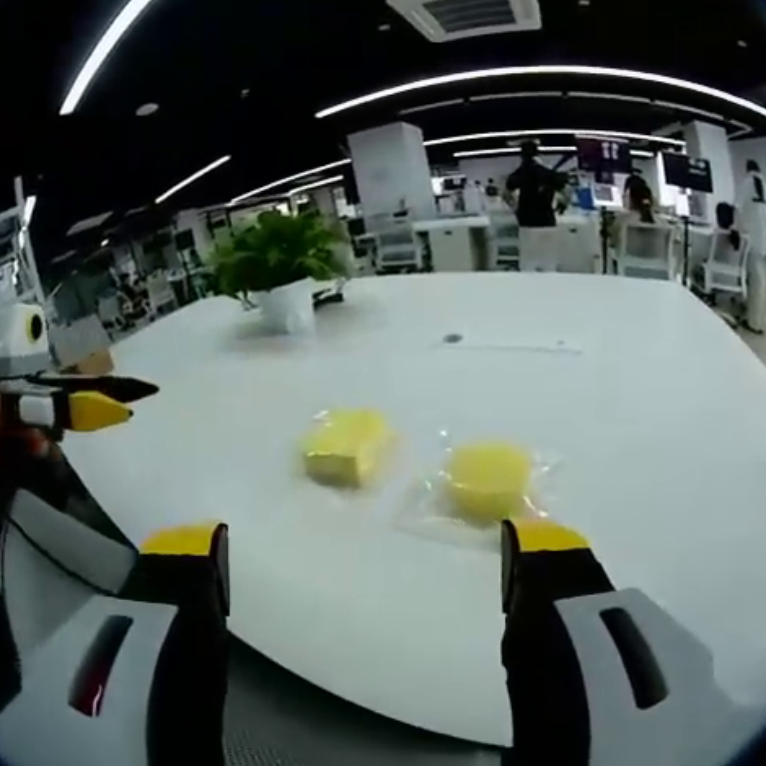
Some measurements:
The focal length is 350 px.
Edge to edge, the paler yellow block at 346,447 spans 95 mm.
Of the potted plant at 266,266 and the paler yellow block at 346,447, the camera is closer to the paler yellow block.
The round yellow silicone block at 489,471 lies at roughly 295 mm from the camera.
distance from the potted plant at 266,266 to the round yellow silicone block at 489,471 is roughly 698 mm
